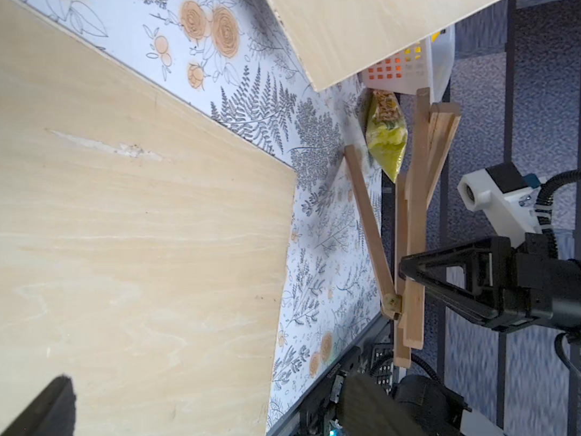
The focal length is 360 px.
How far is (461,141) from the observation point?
2.484 ft

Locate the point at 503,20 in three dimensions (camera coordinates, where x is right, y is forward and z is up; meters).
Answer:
(0.358, 0.709, 0.326)

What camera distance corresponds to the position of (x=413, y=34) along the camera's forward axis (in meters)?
0.317

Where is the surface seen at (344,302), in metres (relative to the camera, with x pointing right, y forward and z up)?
(0.073, 0.600, -0.119)

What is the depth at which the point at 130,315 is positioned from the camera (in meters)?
0.221

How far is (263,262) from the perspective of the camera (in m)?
0.364

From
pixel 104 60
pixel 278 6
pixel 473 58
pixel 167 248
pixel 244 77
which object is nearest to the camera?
pixel 104 60

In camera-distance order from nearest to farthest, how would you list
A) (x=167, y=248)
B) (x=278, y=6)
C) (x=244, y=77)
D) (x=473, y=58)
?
1. (x=167, y=248)
2. (x=278, y=6)
3. (x=244, y=77)
4. (x=473, y=58)

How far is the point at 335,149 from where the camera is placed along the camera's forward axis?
1.757 ft

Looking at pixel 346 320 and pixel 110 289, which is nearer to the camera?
pixel 110 289

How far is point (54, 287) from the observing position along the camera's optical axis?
0.172 m

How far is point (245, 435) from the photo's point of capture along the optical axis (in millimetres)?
354

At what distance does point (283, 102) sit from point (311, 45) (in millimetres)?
98

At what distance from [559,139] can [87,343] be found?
763 mm

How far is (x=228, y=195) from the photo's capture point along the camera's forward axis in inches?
12.01

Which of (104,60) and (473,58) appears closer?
(104,60)

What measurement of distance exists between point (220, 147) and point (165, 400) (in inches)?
7.17

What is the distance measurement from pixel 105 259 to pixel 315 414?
0.389 meters

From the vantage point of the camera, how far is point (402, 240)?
429 millimetres

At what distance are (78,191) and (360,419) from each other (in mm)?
167

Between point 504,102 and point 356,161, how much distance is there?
32.9 centimetres

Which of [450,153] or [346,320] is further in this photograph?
[450,153]

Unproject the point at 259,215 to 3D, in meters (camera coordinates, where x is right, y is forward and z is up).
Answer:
(-0.032, 0.351, 0.002)
